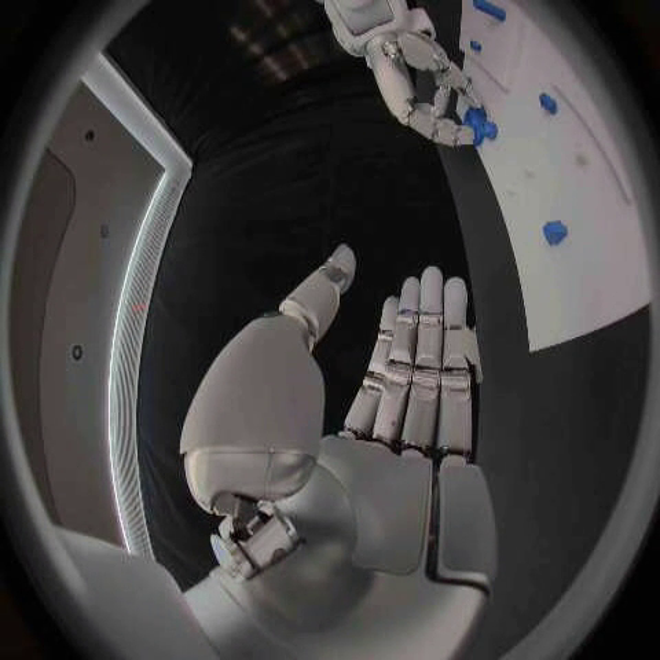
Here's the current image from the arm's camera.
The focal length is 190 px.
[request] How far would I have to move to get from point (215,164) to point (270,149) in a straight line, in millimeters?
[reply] About 632mm, straight-line.
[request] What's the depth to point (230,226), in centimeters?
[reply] About 85.5cm.
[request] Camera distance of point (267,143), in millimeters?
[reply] I'd estimate 933mm.
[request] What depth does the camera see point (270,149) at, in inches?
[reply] That's 35.7in.
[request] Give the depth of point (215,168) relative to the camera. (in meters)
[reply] That's 1.090m.
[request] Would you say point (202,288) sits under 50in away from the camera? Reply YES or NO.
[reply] YES
